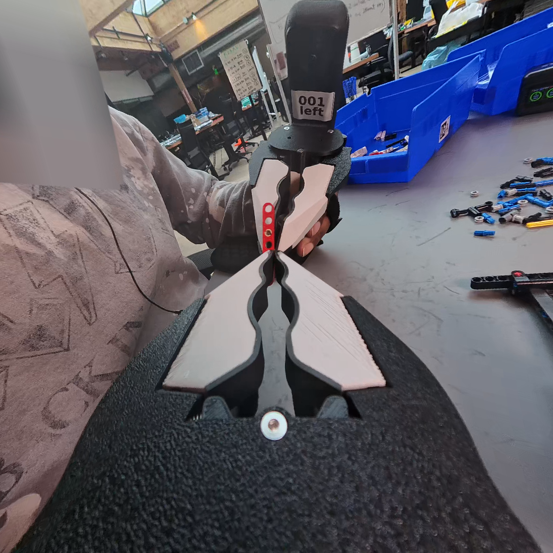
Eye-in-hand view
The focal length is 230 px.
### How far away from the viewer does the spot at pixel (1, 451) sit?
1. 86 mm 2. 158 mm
2.

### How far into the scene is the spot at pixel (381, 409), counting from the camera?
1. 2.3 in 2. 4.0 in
1.

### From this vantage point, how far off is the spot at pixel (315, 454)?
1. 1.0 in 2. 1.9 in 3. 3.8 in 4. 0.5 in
2.

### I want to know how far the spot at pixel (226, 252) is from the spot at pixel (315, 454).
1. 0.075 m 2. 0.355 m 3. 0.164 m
2.

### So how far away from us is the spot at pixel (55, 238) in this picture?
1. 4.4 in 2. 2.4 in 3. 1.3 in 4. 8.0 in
4.

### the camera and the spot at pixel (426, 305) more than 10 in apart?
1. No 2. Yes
1.

